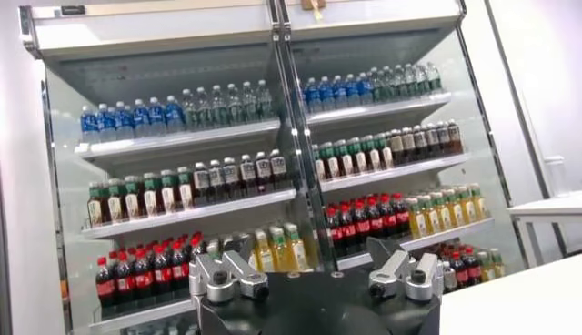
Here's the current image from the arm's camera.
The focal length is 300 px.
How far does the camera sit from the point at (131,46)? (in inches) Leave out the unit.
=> 48.9
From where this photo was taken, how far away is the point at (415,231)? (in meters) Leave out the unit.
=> 1.453
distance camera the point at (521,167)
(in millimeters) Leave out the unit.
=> 2248
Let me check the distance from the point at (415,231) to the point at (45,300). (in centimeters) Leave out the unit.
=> 198.9
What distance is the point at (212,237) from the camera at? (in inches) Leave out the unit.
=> 59.8
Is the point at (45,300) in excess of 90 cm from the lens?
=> Yes.
